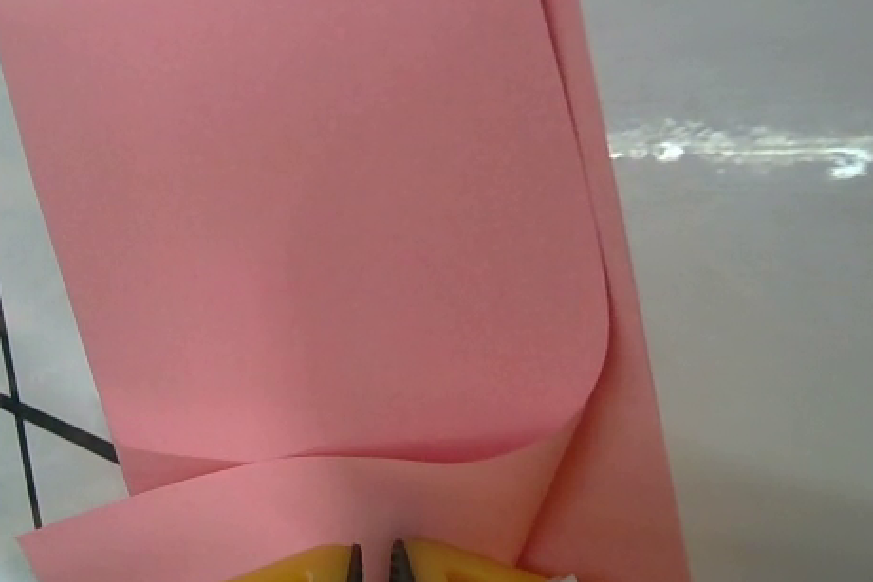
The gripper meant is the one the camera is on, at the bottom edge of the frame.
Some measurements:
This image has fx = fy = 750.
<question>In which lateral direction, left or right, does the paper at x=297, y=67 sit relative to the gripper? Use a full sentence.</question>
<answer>To line up with the paper at x=297, y=67, the gripper must shift left.</answer>
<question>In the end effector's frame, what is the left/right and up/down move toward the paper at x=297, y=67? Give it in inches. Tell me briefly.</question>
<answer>Move 0.4 in to the left and 2.3 in up.</answer>
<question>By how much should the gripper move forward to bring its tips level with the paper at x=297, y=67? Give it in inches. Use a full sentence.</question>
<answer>Along where the gripper points, the separation between its tips and the paper at x=297, y=67 is 1.0 in.</answer>
